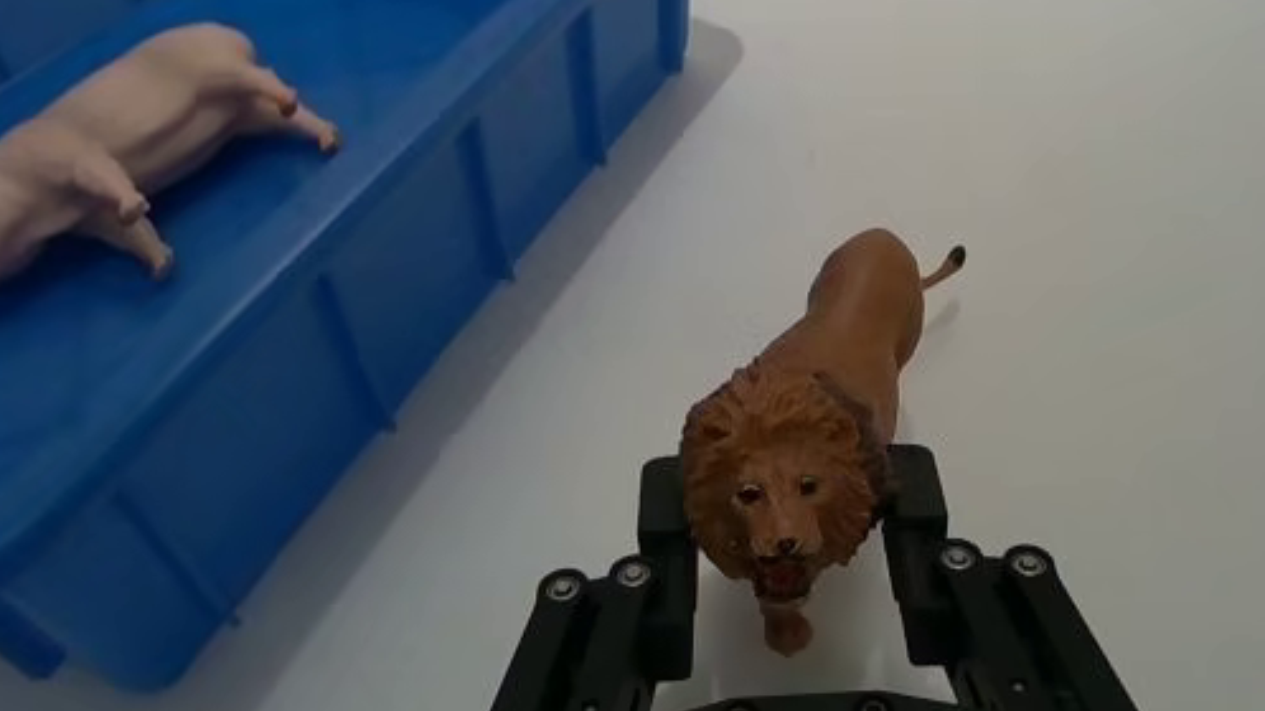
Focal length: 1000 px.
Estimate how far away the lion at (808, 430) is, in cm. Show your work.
Actual size ≈ 3.0 cm
Edges: (704, 396), (884, 456)
Size in the image = √((884 - 704)² + (456 - 396)²) = 190 px
Distance = focal length × actual size / size in the image = 1000 × 3.0 / 190 = 15.8 cm
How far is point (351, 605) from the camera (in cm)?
19.3
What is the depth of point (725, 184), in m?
0.280
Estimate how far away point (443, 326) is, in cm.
22.8
